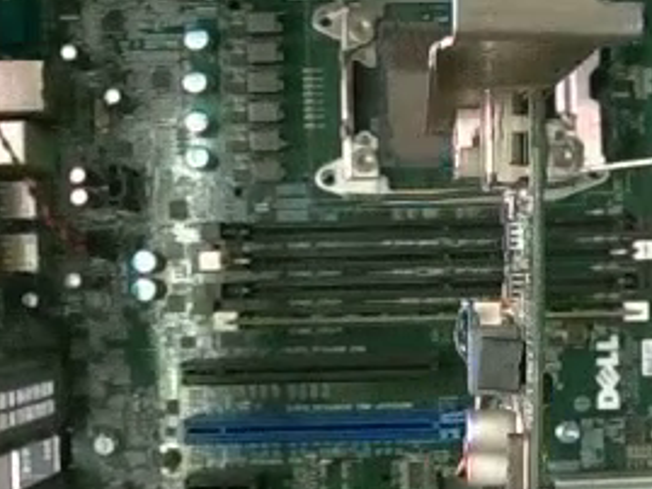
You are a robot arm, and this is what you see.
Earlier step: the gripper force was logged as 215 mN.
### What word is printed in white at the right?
DELL

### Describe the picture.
It looks down on a green computer motherboard with long black slots, a blue slot, round silver-topped components, and a metal bracket and upright circuit board blocking part of the view.

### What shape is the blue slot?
Long, thin and straight

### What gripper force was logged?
The logged gripper force was 215 mN.

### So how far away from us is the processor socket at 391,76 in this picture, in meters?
Roughly 0.340 m

